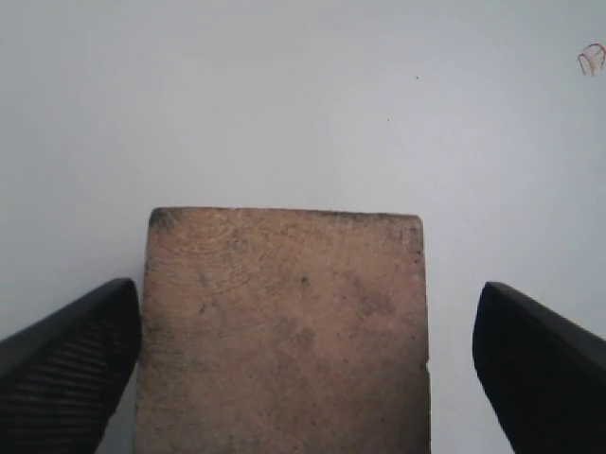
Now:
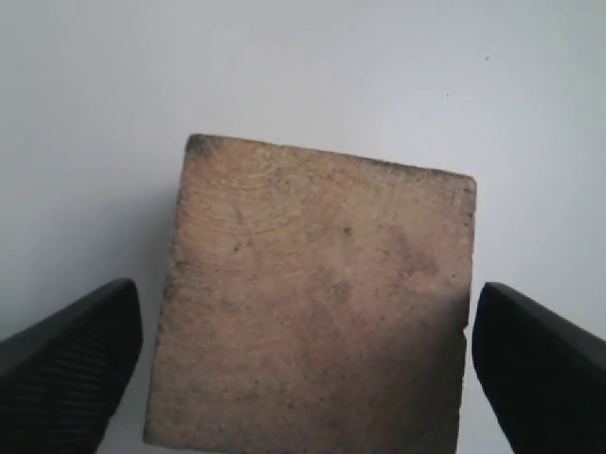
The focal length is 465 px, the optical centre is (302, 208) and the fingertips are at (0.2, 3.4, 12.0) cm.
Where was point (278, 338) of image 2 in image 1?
[249, 392]
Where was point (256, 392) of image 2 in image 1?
[231, 446]
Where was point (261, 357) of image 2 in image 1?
[234, 411]
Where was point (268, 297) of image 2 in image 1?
[236, 353]
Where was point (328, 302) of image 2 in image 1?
[292, 351]
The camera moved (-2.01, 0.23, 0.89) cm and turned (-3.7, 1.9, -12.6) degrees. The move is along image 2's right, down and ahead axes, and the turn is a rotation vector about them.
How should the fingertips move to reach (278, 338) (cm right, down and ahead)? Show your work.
Same point in image 1: (249, 392)
Lens distortion: small
Without the rotation = (249, 392) rotated by (3.7, -1.9, 12.6) degrees = (200, 342)
Shift in x = 200 - 278 = -78 px
Pixels from centre = 200 - 302 = -102 px
Depth = (focal length * move right - pixels from centre * move ahead) / shift = (465 * (-2.01) - (-102) * 0.89) / (-78) = (-934.65 - (-90.78)) / (-78) = -843.87 / (-78) = 10.8 cm
Right of the camera = (x - centre x) * depth / focal length = (278 - 302) * 10.8 / 465 = -0.6 cm
Down from the camera = (y - centre y) * depth / focal length = (338 - 208) * 10.8 / 465 = 3.0 cm
From the fingertips = (right, down, depth) - fingertips = (-0.6, 3.0, 10.8) - (0.2, 3.4, 12.0) = (-0.8, -0.4, -1.2) cm
Between the fingers? yes
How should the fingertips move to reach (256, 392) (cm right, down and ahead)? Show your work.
Same point in image 1: (231, 446)
Lens distortion: small
Without the rotation = (231, 446) rotated by (3.7, -1.9, 12.6) degrees = (172, 389)
Shift in x = 172 - 256 = -84 px
Pixels from centre = 172 - 302 = -130 px
Depth = (focal length * move right - pixels from centre * move ahead) / shift = (465 * (-2.01) - (-130) * 0.89) / (-84) = (-934.65 - (-115.7)) / (-84) = -818.95 / (-84) = 9.7 cm
Right of the camera = (x - centre x) * depth / focal length = (256 - 302) * 9.7 / 465 = -1.0 cm
Down from the camera = (y - centre y) * depth / focal length = (392 - 208) * 9.7 / 465 = 3.8 cm
From the fingertips = (right, down, depth) - fingertips = (-1.0, 3.8, 9.7) - (0.2, 3.4, 12.0) = (-1.2, 0.4, -2.3) cm
Between the fingers? yes
